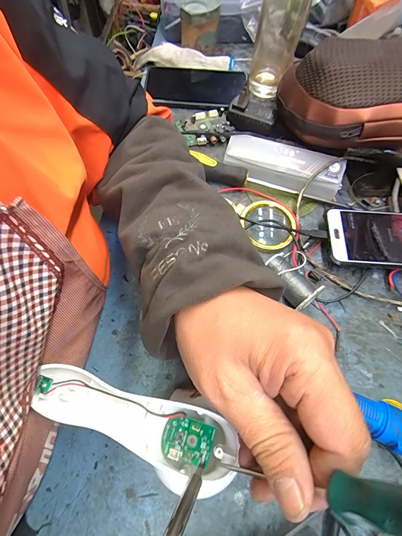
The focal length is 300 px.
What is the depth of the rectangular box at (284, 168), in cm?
39.1
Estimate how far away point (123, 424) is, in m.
0.205
